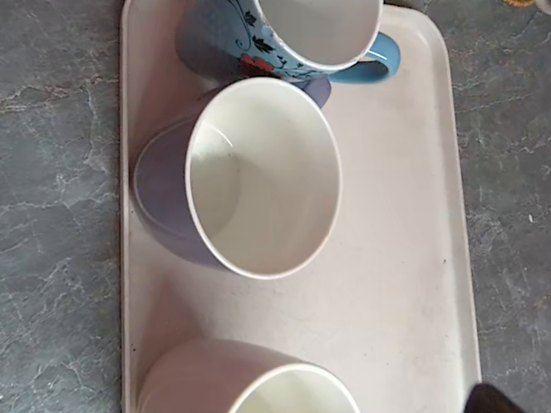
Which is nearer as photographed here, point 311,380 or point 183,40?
point 311,380

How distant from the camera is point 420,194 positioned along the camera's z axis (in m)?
0.448

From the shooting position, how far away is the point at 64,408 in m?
0.296

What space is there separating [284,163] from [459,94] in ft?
0.763

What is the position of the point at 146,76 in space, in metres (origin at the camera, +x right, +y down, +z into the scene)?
(-0.077, -0.072, 0.318)

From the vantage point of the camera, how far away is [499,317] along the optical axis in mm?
497

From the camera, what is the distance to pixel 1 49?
0.272 m

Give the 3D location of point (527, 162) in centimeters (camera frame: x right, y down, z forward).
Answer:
(21.3, -4.1, 52.8)

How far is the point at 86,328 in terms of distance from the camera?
30.3cm

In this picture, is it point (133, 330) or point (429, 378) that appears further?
point (429, 378)

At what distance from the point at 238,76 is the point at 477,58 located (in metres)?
0.280

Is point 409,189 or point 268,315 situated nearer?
point 268,315

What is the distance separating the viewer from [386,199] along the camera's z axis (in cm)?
42.7

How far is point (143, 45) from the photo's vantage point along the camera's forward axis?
316mm

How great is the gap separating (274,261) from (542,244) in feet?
1.101

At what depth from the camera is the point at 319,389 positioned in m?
0.275

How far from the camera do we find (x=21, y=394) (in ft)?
0.930

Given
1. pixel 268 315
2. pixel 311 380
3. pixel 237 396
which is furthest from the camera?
pixel 268 315

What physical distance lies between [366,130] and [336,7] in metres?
0.138

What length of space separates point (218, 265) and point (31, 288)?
0.343 ft

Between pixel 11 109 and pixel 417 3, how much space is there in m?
0.330

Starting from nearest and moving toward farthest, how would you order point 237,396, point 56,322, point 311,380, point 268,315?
point 237,396, point 311,380, point 56,322, point 268,315

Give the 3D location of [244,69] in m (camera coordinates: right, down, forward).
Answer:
(-0.016, -0.066, 0.280)
